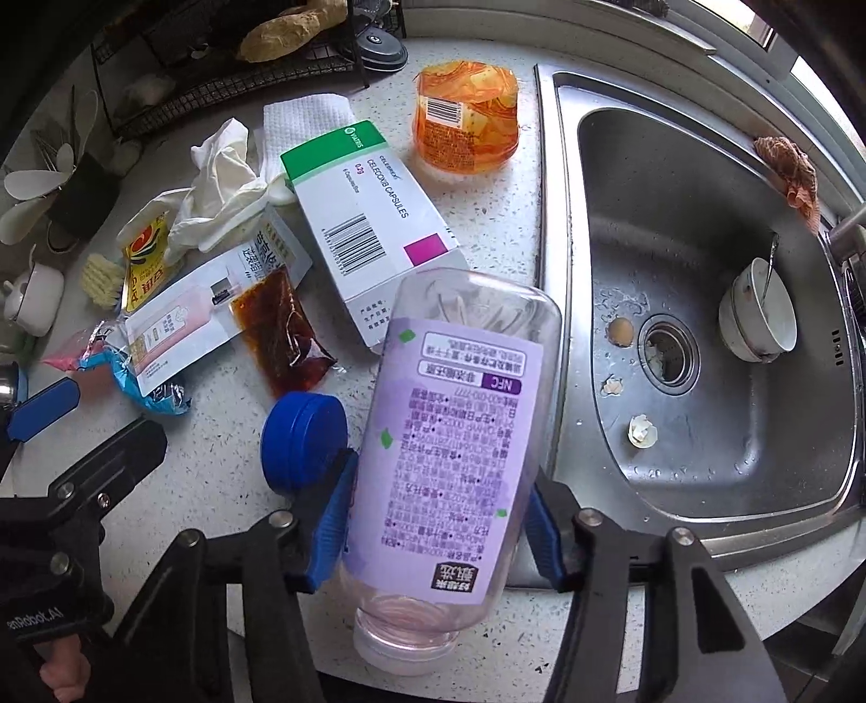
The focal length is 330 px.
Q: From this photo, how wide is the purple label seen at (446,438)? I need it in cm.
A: My estimate is 4.2 cm.
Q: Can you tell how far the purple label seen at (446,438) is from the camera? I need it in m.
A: The camera is 0.081 m from the purple label seen at (446,438).
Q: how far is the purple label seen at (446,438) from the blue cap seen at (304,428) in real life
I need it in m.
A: The distance is about 0.053 m.
